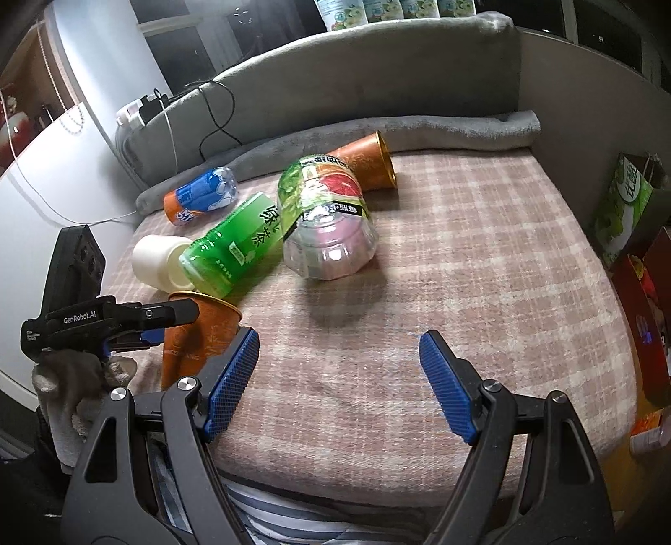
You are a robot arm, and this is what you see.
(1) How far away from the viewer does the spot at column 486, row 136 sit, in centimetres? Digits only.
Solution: 28
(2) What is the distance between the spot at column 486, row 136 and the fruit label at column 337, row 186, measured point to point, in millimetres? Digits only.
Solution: 242
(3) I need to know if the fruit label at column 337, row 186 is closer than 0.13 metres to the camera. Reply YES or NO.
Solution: NO
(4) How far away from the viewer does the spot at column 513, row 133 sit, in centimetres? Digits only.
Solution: 26
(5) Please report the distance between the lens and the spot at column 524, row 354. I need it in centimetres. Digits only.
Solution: 15
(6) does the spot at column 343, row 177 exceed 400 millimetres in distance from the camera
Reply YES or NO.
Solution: NO
